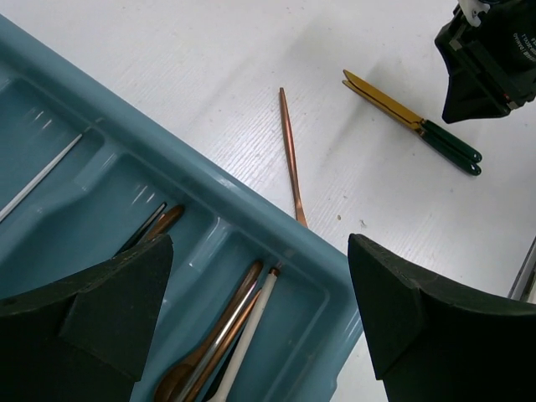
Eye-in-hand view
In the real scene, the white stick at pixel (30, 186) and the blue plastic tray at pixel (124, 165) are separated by 102 millimeters, point to point.
